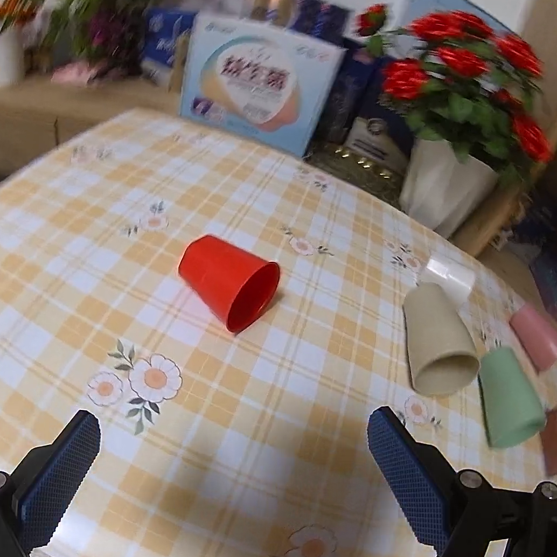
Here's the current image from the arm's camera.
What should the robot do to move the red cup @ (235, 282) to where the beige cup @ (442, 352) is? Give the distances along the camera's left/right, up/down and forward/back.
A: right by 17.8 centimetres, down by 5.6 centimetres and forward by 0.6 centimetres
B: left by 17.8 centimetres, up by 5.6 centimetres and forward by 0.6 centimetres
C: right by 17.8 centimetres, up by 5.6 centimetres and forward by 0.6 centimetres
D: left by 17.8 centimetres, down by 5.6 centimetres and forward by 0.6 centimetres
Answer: A
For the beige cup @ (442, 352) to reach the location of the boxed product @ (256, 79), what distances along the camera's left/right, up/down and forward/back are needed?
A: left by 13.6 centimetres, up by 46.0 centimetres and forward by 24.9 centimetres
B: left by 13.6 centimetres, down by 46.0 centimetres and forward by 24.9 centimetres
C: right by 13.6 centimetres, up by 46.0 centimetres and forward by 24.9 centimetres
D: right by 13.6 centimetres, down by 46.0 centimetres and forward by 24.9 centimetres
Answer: A
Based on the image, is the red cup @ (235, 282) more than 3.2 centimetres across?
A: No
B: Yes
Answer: B
